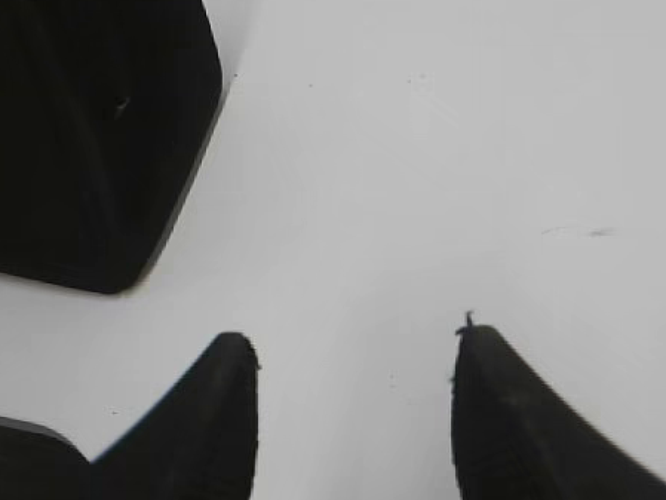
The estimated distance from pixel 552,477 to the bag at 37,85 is 30 centimetres.
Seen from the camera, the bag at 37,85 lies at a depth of 32 centimetres.
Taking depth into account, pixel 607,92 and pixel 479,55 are 9 centimetres apart.
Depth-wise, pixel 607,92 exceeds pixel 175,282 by 7 centimetres.
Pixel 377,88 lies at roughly 47 centimetres from the camera.
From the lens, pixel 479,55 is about 49 centimetres away.
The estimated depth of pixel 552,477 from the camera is 8 centimetres.
